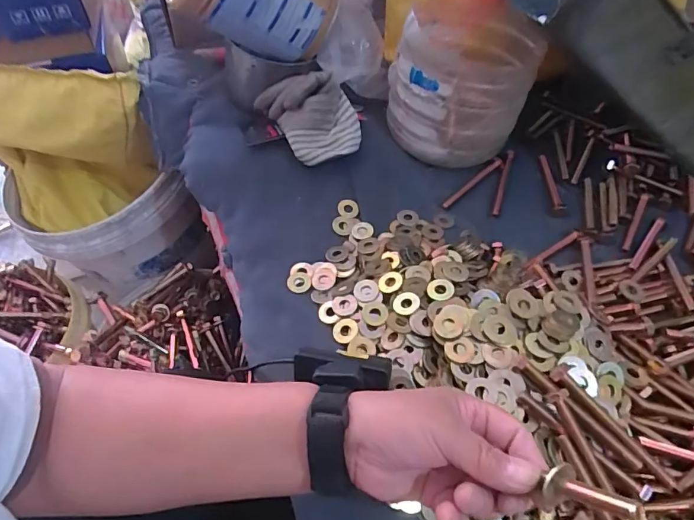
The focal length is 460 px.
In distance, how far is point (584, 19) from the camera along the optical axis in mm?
426

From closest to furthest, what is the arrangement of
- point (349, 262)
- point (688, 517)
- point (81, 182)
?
point (688, 517), point (349, 262), point (81, 182)

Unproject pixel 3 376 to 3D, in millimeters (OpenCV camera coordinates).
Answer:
(-216, 73, 284)

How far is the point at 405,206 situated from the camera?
537 mm

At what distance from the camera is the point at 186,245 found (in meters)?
0.767

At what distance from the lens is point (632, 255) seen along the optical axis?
50.1cm

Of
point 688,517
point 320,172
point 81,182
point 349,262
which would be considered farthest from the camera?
point 81,182

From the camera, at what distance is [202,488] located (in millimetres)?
301

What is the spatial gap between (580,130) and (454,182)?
22.9 cm

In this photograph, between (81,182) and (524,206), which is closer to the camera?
(524,206)

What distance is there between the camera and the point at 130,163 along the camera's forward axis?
0.782m

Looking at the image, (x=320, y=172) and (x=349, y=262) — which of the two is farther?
(x=320, y=172)

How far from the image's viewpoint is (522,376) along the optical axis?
0.364m

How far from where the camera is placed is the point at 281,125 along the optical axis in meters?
0.542

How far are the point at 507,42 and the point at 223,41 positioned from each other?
389 mm

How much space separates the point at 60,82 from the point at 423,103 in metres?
0.497

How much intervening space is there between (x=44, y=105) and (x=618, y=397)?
75.4 cm

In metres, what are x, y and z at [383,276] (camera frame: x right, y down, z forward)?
(0.036, 0.016, 0.452)

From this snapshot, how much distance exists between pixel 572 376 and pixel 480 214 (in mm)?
230

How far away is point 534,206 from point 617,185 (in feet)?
0.373

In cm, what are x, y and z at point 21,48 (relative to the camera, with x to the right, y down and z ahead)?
(-59.6, -38.7, 81.8)

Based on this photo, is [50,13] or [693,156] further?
[50,13]

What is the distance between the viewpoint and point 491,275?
46.2cm
